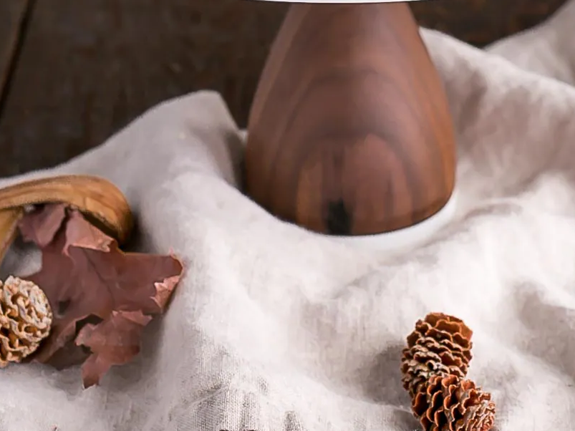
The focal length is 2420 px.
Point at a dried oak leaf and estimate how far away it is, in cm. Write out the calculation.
Position in the image: (95, 289)
Endpoints: (51, 205), (131, 359)
Span in pixels = sqrt((131 - 51)**2 + (359 - 205)**2) = 174 px
Actual span ~ 5.7 cm
Depth = focal length * actual span / span in pixels = 2420 * 5.7 / 174 = 79.3 cm
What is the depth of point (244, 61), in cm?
100.9
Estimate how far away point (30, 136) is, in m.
0.937
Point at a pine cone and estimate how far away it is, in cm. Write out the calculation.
Position in the image: (435, 349)
Endpoints: (403, 383), (463, 323)
Span in pixels = sqrt((463 - 403)**2 + (383 - 323)**2) = 85 px
Actual span ~ 2.7 cm
Depth = focal length * actual span / span in pixels = 2420 * 2.7 / 85 = 76.9 cm
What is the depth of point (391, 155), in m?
0.858
